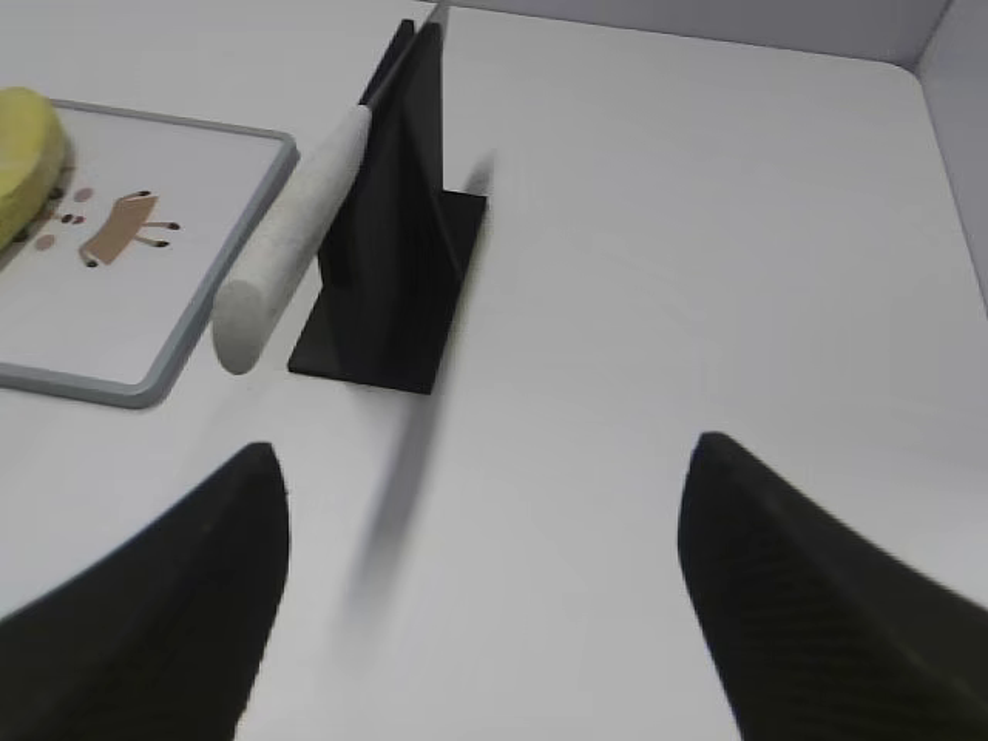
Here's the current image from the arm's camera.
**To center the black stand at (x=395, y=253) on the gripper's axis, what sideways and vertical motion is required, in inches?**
Left 1.7 in, down 1.9 in.

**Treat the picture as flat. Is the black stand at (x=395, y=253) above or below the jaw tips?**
Above.

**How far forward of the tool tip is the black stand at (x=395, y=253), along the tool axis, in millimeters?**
281 mm.

